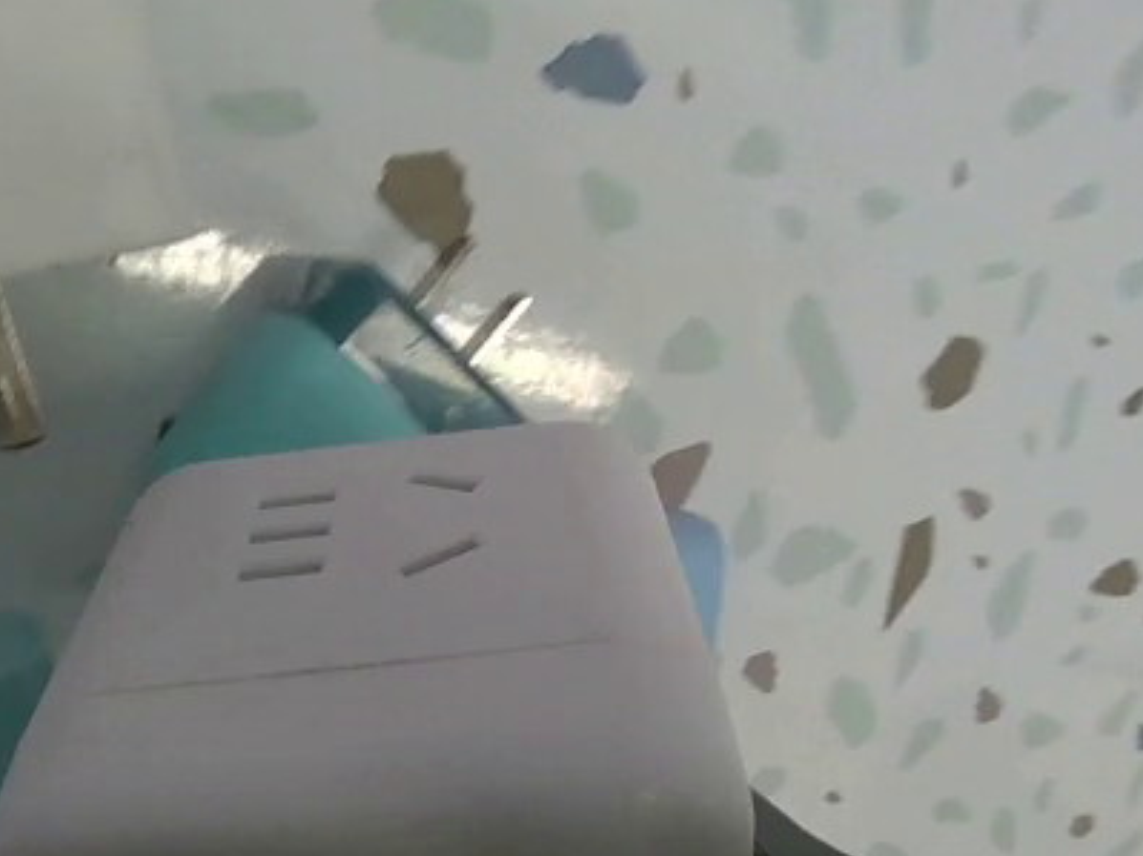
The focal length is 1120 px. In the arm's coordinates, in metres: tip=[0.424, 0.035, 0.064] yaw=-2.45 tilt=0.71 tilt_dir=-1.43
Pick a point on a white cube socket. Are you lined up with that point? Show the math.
White cube socket: at (388, 740)
Where the gripper would land if lowered vertically: (313, 644)
Error right in the picture: about -0.026 m, after correcting for the viewing angle (in raw pixels, the point is right of the landing spot)
Error up in the picture: about 0.029 m, after correcting for the viewing angle (in raw pixels, the point is below the landing spot)
Picture right, in the arm's axes = (cos(yaw), sin(yaw)) = (cos(-2.45), sin(-2.45)) = (-0.770, -0.638)
Picture up, in the arm's axes = (-sin(yaw), cos(yaw)) = (0.638, -0.770)
Move = error right * picture right + error up * picture up = -0.026 * (-0.770, -0.638) + 0.029 * (0.638, -0.770) = (0.039, -0.006) m
Target = tip + move = (0.424, 0.035) + (0.039, -0.006) = (0.463, 0.029) m
Distance to move = sqrt(0.039^2 + (-0.006)^2) = 0.039 m
Lined up (within 0.02 m)? 0.039 >= 0.02, so no
